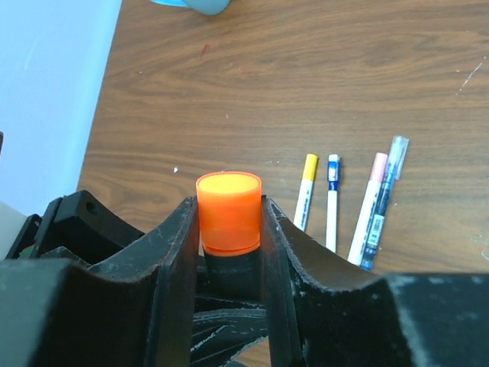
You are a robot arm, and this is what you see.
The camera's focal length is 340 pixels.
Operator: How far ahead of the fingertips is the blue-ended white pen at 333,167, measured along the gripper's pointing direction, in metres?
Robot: about 0.152 metres
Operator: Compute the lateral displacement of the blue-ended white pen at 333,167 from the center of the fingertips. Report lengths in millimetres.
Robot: 110 millimetres to the right
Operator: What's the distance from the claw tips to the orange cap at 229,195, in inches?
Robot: about 0.8 inches
